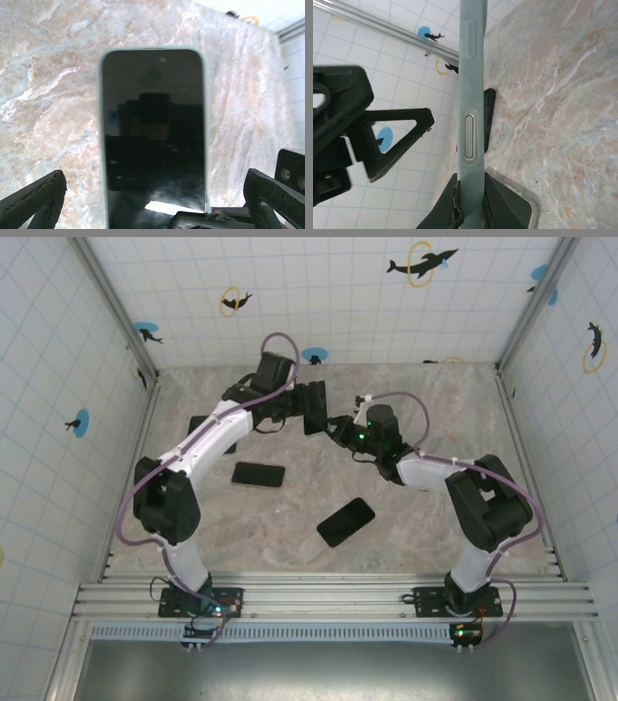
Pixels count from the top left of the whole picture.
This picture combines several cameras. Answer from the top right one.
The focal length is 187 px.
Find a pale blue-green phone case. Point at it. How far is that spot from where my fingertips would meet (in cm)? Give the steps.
Where the fingertips would meet: pixel (471, 182), depth ≈ 9.5 cm
Pale blue-green phone case: pixel (469, 71), depth ≈ 7.8 cm
Ahead = object depth − fingertip depth = 7.8 − 9.5 = -1.7 cm
Right of the fingertips ≈ -0.1 cm
Down from the fingertips ≈ -5.3 cm
Total distance = √(ahead² + right² + down²) = √((-1.7)² + (-0.1)² + (-5.3)²) = 5.6 cm
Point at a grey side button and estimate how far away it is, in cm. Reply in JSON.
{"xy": [470, 136], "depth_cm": 7.4}
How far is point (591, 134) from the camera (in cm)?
21.1
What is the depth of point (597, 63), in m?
0.226
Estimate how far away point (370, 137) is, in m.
0.166
